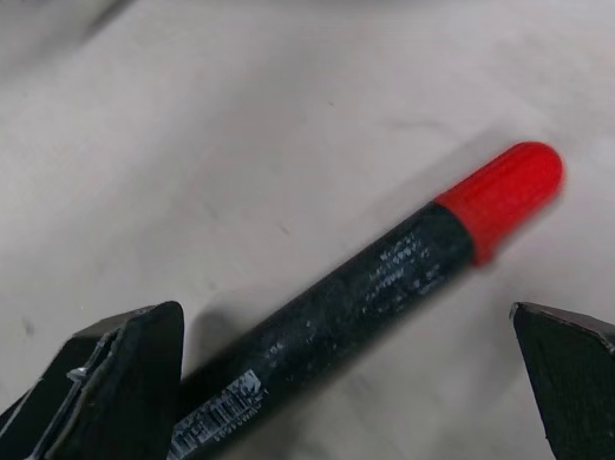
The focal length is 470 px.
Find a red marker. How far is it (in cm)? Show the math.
Position in the image: (370, 291)
Opposite edges: (330, 273), (375, 337)
Apparent span = sqrt((375 - 330)^2 + (337 - 273)^2) = 78 px
Actual span: about 1.7 cm
Depth = focal length * actual span / apparent span = 470 * 1.7 / 78 = 10.2 cm
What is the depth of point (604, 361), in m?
0.070
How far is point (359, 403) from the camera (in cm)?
9.9
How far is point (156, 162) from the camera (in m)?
0.126
